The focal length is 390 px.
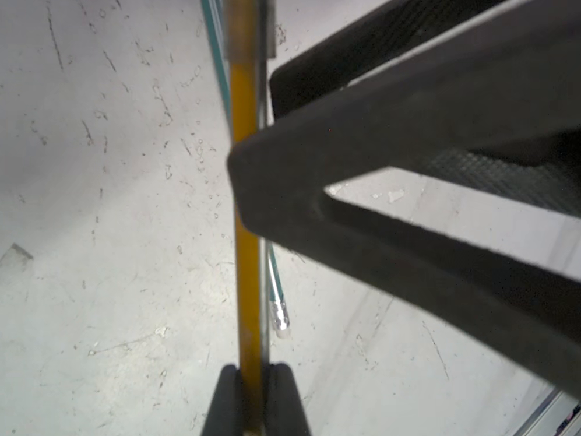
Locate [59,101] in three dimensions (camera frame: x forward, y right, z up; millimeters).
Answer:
(134, -85, 40)

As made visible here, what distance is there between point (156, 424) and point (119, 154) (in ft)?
0.370

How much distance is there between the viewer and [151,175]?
0.154m

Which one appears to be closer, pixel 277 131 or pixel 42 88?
pixel 277 131

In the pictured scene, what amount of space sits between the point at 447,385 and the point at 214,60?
8.60 inches

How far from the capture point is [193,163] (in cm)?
16.0

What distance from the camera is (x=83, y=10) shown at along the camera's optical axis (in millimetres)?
130

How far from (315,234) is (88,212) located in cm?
11.7

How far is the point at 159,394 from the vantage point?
0.586 ft

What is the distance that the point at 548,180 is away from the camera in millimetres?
92

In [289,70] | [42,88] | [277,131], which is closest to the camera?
[277,131]

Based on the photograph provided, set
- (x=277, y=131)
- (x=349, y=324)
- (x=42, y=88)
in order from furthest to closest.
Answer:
(x=349, y=324) → (x=42, y=88) → (x=277, y=131)

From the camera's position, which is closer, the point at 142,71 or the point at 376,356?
the point at 142,71

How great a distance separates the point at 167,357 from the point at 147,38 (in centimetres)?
12.5

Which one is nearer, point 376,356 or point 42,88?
point 42,88

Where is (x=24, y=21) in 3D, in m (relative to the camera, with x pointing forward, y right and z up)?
(0.123, -0.093, 0.064)

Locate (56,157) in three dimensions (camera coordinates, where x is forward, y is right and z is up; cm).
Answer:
(13.8, -8.7, 2.1)

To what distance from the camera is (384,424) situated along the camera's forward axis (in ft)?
0.785

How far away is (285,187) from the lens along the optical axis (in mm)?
61

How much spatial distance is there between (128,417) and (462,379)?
0.191 meters

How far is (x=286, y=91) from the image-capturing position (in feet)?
0.290

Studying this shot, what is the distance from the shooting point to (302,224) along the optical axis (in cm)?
6.5
